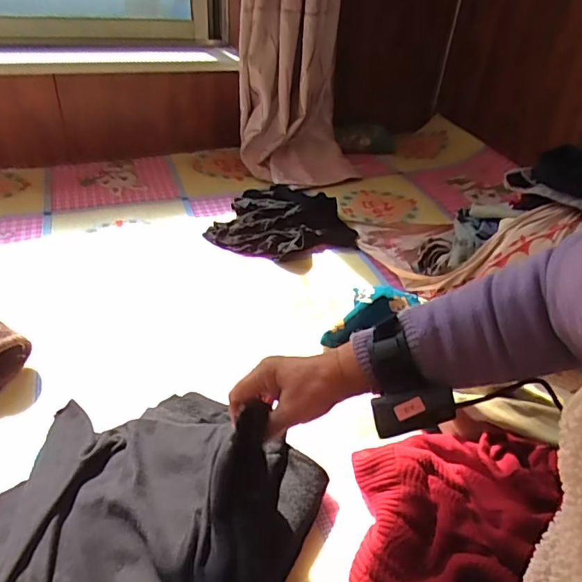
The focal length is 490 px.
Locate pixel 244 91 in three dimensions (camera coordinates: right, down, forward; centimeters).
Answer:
(-11.6, -50.3, 124.2)

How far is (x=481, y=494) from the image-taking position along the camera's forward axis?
537 mm

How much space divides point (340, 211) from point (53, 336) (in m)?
0.729

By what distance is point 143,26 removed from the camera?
4.264 ft

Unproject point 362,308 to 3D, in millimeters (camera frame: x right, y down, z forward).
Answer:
(118, 29, 820)

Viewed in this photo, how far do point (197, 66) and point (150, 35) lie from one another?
15.8 cm

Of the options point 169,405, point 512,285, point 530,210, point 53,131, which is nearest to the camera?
point 512,285

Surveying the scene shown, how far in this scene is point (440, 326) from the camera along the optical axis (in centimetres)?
41.9

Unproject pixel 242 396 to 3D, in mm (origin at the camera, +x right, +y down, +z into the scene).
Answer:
(-46, 99, 463)

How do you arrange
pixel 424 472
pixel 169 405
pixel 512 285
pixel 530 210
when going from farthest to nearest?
pixel 530 210, pixel 169 405, pixel 424 472, pixel 512 285

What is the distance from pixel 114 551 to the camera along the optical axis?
0.501 m

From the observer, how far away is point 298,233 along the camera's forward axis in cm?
106.1

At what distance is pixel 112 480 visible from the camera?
56.9cm

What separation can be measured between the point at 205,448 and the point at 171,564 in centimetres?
13.1

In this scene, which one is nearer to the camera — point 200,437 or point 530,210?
point 200,437

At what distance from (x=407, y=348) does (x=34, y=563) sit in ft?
1.399

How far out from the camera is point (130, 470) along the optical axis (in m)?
0.569

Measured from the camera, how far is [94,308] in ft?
3.684

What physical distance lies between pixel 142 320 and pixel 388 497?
2.511ft

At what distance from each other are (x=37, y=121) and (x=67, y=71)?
0.178 meters

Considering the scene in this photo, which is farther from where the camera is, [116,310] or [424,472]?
[116,310]

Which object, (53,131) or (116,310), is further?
(53,131)

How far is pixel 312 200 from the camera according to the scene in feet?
3.811
